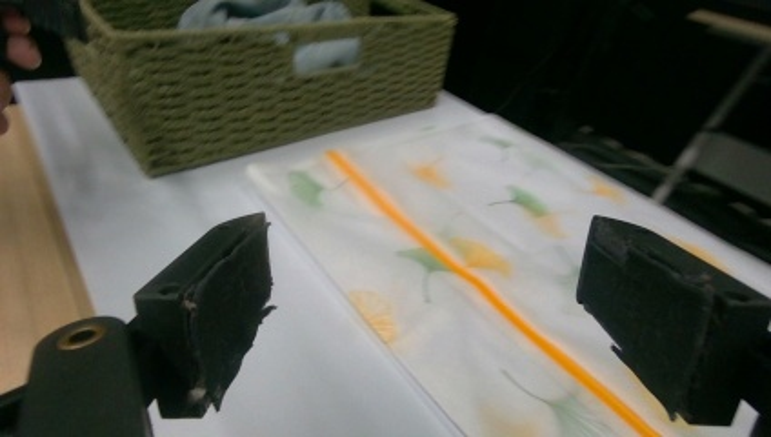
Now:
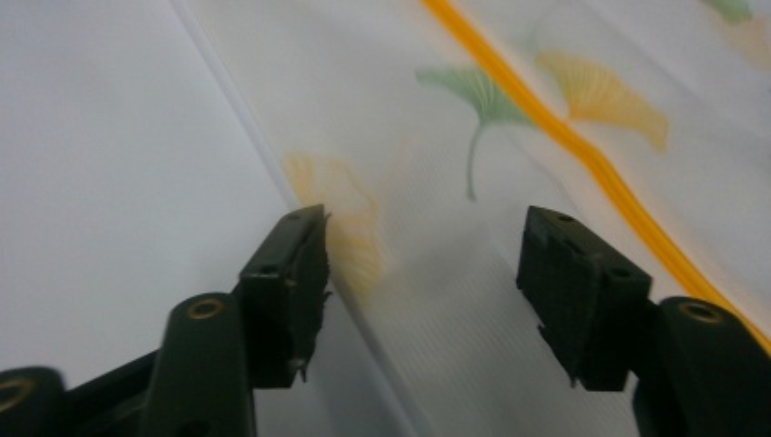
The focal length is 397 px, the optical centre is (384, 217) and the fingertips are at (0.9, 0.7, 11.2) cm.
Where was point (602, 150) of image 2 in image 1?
[483, 280]
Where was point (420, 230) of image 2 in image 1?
[408, 316]
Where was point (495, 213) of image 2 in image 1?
[439, 307]
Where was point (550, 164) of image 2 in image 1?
[460, 287]
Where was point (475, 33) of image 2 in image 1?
[419, 232]
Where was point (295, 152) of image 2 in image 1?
[353, 290]
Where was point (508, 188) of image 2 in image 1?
[443, 297]
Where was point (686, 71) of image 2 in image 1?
[518, 241]
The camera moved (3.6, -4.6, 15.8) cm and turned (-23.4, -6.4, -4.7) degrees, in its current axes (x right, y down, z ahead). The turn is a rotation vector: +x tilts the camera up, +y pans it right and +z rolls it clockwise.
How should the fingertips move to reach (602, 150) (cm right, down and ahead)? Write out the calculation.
Same point in image 1: (483, 280)
Lens distortion: small
With the camera's turn undone = (483, 280) rotated by (23.4, 6.4, 4.7) degrees = (535, 125)
Disparity in x = 535 - 602 = -67 px
Pixels from centre = 535 - 384 = 151 px
Depth = (focal length · move right - pixels from centre · move ahead) / disparity = (397 · 3.6 - 151 · 15.8) / (-67) = (1429.2 - 2385.8) / (-67) = -956.6 / (-67) = 14.3 cm
Right of the camera = (x - centre x) · depth / focal length = (602 - 384) · 14.3 / 397 = 7.9 cm
Down from the camera = (y - centre y) · depth / focal length = (150 - 217) · 14.3 / 397 = -2.4 cm
From the fingertips = (right, down, depth) - fingertips = (7.9, -2.4, 14.3) - (0.9, 0.7, 11.2) = (7.0, -3.1, 3.1) cm
If I closed now, would that point be between the fingertips? no
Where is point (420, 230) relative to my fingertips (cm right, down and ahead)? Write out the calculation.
Same point in image 1: (408, 316)
Lens distortion: small
With the camera's turn undone = (408, 316) rotated by (23.4, 6.4, 4.7) degrees = (451, 155)
Disparity in y = 155 - 230 = -75 px
Pixels from centre = 155 - 217 = -62 px
Depth = (focal length · move down - pixels from centre · move ahead) / disparity = (397 · (-4.6) - (-62) · 15.8) / (-75) = (-1826.2 - (-979.6)) / (-75) = -846.6 / (-75) = 11.3 cm
Right of the camera = (x - centre x) · depth / focal length = (420 - 384) · 11.3 / 397 = 1.0 cm
Down from the camera = (y - centre y) · depth / focal length = (230 - 217) · 11.3 / 397 = 0.4 cm
From the fingertips = (right, down, depth) - fingertips = (1.0, 0.4, 11.3) - (0.9, 0.7, 11.2) = (0.1, -0.3, 0.1) cm
If I closed now, would that point be between the fingertips? yes
